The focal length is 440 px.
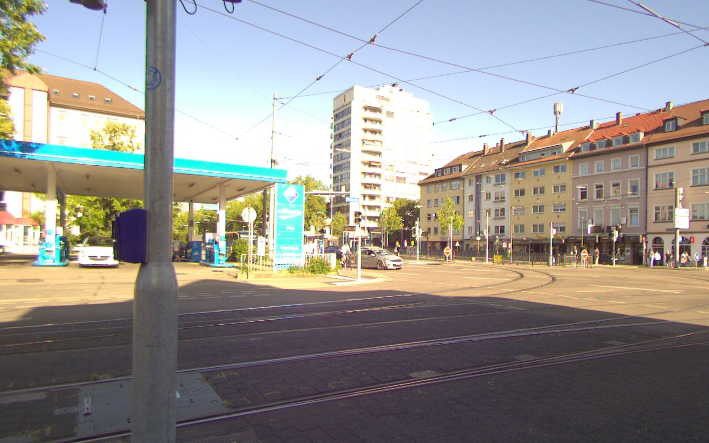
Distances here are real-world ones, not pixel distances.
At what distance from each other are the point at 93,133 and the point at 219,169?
37.1 meters

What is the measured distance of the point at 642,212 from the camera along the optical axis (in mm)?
55403

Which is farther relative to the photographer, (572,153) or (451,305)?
(572,153)

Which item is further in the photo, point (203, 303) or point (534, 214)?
point (534, 214)

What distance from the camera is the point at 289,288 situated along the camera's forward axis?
552 inches

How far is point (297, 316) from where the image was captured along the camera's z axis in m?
8.07

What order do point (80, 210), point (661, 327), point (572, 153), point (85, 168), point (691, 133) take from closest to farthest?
point (661, 327) < point (85, 168) < point (80, 210) < point (691, 133) < point (572, 153)

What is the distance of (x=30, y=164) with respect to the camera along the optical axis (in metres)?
21.3

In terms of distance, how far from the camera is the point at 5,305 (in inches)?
378

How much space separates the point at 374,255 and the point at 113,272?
1669 cm

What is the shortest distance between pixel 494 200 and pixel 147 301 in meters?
71.5

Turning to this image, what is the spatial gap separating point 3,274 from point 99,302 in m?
8.57

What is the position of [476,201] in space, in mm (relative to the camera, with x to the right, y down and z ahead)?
(21468, -3252, 78769)

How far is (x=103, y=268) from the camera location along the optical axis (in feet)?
60.9

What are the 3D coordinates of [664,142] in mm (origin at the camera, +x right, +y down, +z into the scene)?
(36958, -8997, 53839)

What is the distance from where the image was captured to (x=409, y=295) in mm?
11652

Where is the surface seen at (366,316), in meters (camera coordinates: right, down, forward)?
(0.21, 1.68, 8.05)

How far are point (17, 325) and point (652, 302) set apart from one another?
13420 millimetres

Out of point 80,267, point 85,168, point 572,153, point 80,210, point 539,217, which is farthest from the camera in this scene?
point 539,217

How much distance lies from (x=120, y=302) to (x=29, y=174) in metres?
19.7

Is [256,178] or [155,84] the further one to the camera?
[256,178]

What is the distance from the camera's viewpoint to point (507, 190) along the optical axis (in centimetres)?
7339

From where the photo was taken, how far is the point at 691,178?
51594 millimetres
